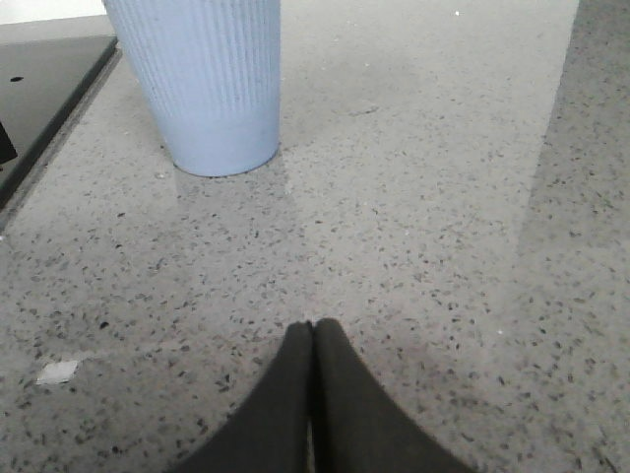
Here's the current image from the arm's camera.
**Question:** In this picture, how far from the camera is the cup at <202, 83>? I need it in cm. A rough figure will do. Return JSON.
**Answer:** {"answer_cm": 20}

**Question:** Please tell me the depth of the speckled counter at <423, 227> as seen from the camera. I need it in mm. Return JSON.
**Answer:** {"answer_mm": 202}

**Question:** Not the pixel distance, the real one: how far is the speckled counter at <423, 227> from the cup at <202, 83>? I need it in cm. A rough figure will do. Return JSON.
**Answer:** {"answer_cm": 11}

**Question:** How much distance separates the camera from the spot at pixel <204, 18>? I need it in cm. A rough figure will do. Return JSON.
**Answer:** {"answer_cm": 19}

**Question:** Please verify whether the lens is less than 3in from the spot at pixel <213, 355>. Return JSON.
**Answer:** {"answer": false}

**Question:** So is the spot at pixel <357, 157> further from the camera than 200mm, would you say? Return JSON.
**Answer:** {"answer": true}

